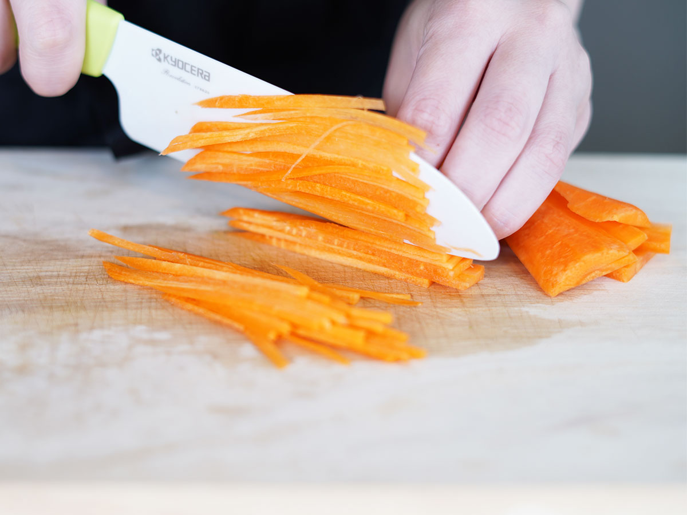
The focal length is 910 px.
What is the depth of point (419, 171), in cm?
25.9
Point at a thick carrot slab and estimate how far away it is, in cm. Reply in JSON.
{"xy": [564, 247], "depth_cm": 27.5}
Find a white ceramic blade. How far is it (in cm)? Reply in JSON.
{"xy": [199, 76], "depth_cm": 28.9}
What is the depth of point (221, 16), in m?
0.378
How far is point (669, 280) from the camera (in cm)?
28.6
